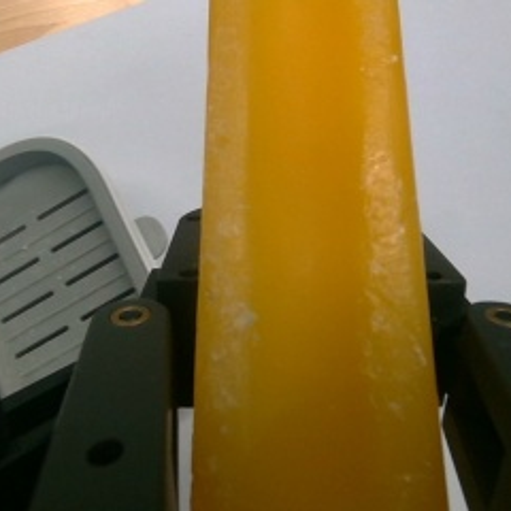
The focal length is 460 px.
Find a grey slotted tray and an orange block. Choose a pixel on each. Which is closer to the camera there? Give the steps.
Grey slotted tray: at (18, 267), depth ≈ 19.5 cm
Orange block: at (309, 256), depth ≈ 7.4 cm
Comparison: 7.4 < 19.5
Answer: orange block
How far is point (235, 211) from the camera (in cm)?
7.7
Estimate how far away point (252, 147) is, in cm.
7.9
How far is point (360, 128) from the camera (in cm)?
8.0
